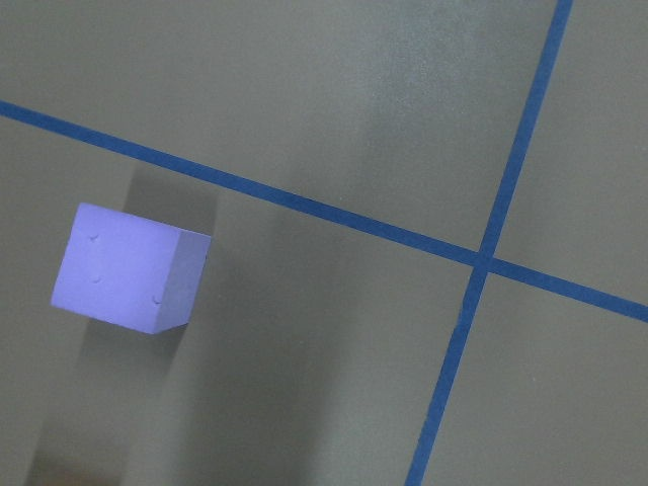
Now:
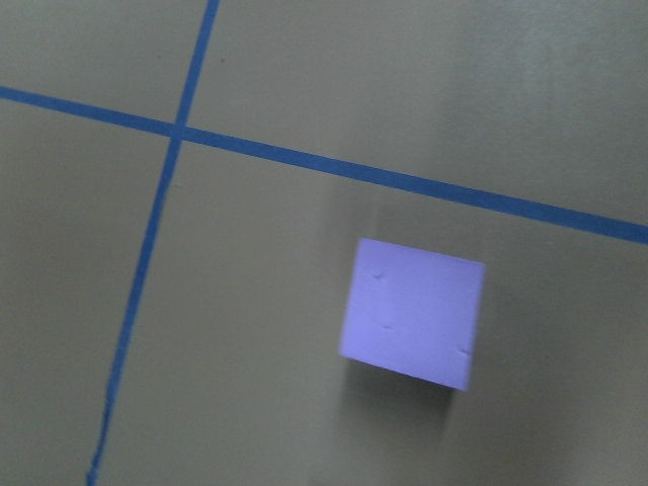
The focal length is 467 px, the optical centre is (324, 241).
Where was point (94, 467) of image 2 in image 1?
out of view
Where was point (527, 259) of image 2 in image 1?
[248, 233]
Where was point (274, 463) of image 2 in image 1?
[14, 409]
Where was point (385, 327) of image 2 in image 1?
[93, 281]
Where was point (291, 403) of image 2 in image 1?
[34, 354]
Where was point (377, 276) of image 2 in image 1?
[90, 237]
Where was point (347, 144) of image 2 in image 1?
[106, 118]
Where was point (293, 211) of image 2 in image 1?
[50, 175]
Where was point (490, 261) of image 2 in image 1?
[219, 233]
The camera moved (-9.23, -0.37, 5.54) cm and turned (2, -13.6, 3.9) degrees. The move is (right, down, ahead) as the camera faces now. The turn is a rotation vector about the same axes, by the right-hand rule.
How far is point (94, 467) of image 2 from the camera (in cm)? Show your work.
In image 1: out of view, so can't triangulate
Depth ≈ 33.4 cm
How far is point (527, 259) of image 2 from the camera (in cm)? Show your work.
In image 1: (248, 233)
Lens distortion: small
Without the rotation = (248, 233) rotated by (-2, 13.6, -3.9) degrees = (360, 251)
Parallax in x = 360 − 527 = -167 px
Pixels from centre = 360 − 324 = 36 px
Depth = (focal length × move right − pixels from centre × move ahead) / parallax = (467 × (-9.23) − 36 × 5.54) / (-167) = (-4310.41 − 199.44) / (-167) = -4509.85 / (-167) = 27.0 cm
